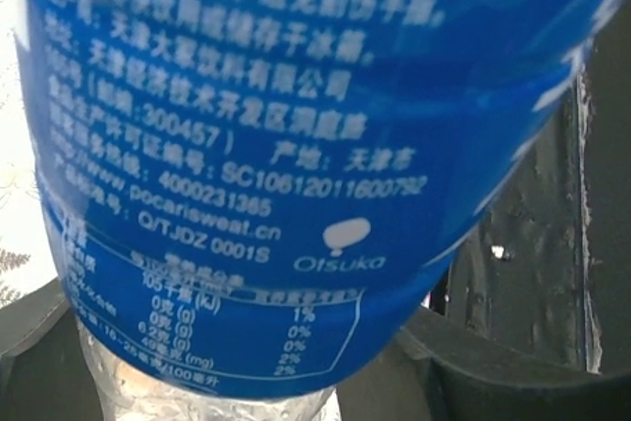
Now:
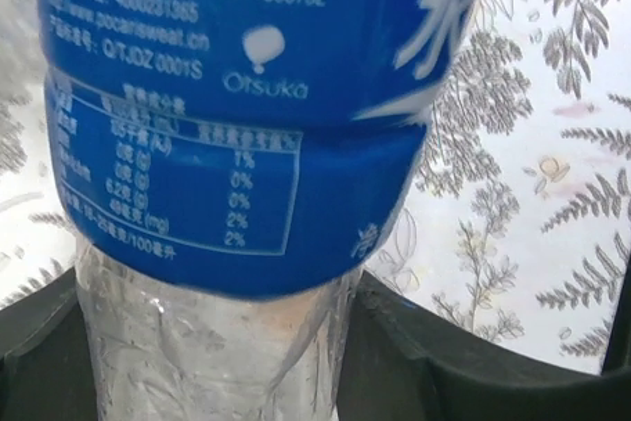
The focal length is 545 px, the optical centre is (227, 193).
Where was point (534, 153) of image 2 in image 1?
hidden
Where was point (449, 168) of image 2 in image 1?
hidden
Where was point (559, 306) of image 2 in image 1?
hidden
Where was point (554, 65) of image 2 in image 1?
hidden
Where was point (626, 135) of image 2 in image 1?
hidden
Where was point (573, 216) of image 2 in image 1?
hidden
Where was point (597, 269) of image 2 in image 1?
hidden
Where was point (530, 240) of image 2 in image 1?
hidden
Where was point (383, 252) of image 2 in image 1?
hidden
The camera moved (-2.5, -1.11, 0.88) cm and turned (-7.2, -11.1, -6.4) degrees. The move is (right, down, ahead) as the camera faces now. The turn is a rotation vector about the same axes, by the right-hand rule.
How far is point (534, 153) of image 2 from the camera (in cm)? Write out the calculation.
In image 1: hidden, so can't triangulate
Estimated depth ≈ 22.7 cm
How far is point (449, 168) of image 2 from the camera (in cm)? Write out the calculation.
In image 1: hidden, so can't triangulate
Estimated depth ≈ 22.8 cm
